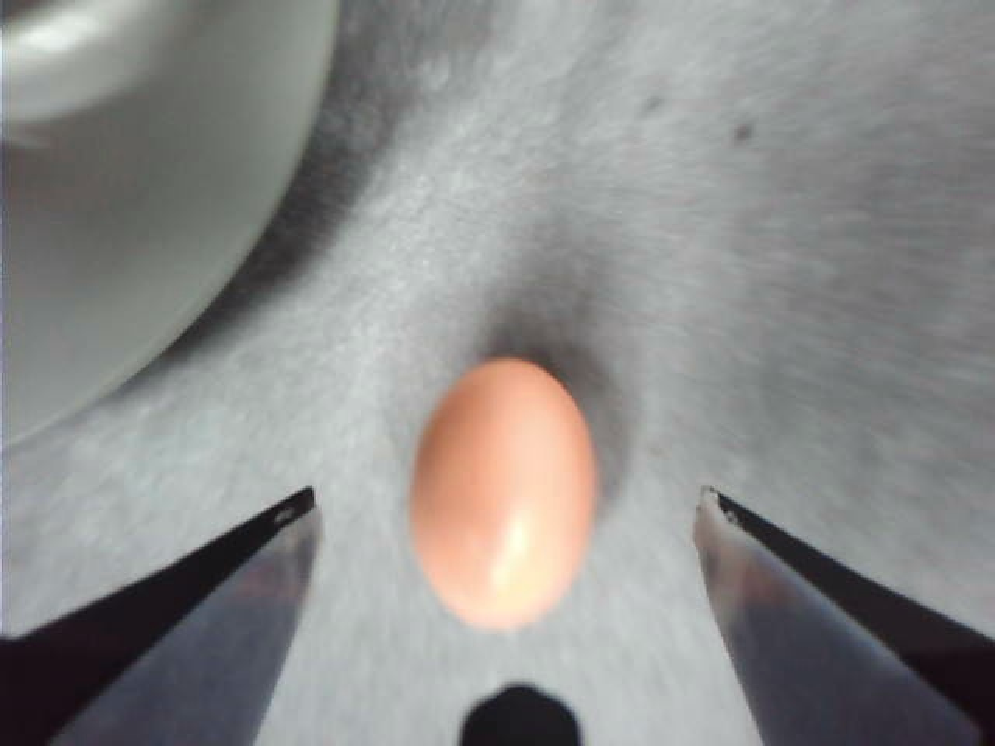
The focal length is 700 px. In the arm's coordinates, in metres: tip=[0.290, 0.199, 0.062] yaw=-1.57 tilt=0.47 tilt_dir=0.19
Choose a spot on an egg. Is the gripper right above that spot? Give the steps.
Egg: pixel (504, 491)
Where the gripper would land: (516, 497)
Gap right in the picture ≈ -0.003 m
Gap up in the picture ≈ 0.001 m
Picture right, in the arm's axes = (cos(yaw), sin(yaw)) = (cos(-1.57), sin(-1.57)) = (0.001, -1.000)
Picture up, in the arm's axes = (-sin(yaw), cos(yaw)) = (1.000, 0.001)
Move = gap right · picture right + gap up · picture up = -0.003 · (0.001, -1.000) + 0.001 · (1.000, 0.001) = (0.001, 0.003) m
New position = tip + move = (0.290, 0.199) + (0.001, 0.003) = (0.291, 0.202) m
Length of the move = √(0.001² + 0.003²) = 0.003 m
Lined up (within 0.02 m)? 0.003 < 0.02, so yes
